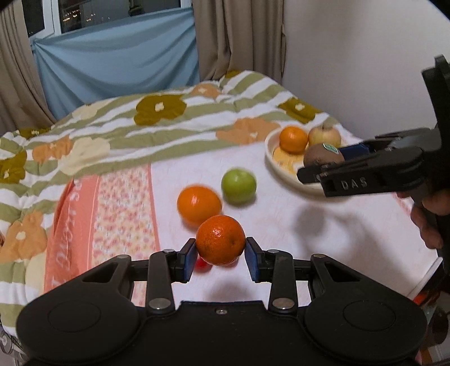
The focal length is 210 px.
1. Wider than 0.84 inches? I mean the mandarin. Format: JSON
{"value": true}
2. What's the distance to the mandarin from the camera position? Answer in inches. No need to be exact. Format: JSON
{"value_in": 5}
